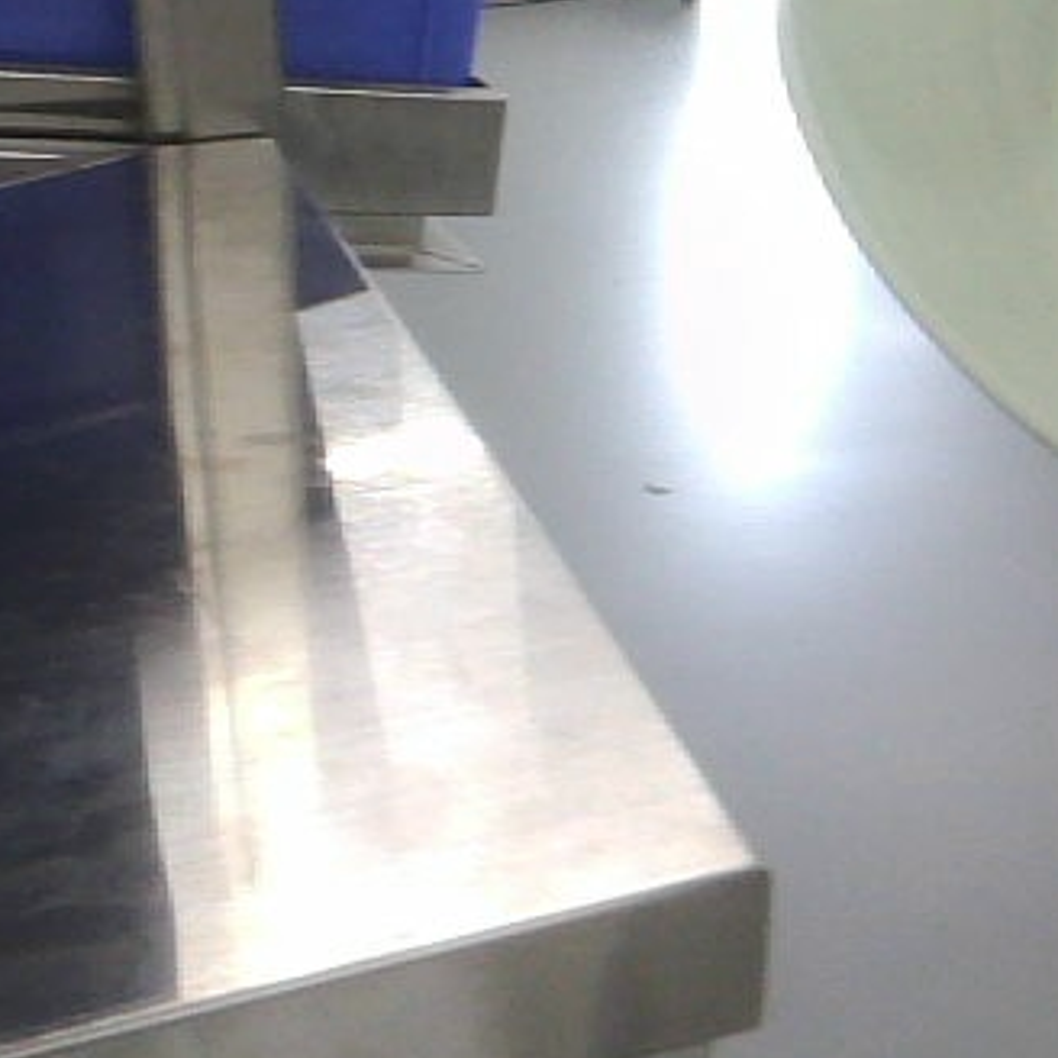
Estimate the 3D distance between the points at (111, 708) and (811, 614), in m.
1.520
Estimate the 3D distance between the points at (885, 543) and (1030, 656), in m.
0.266
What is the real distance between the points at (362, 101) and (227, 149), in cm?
10.6
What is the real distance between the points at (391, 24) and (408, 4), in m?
0.014
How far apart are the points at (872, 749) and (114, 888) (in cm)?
137.9
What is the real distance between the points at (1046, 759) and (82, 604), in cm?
136.7
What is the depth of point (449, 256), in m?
0.921
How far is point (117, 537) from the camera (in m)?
0.407
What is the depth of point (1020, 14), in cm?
24.3
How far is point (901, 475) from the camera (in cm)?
206.4
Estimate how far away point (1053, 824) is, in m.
1.471
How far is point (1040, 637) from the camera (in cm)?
176.0
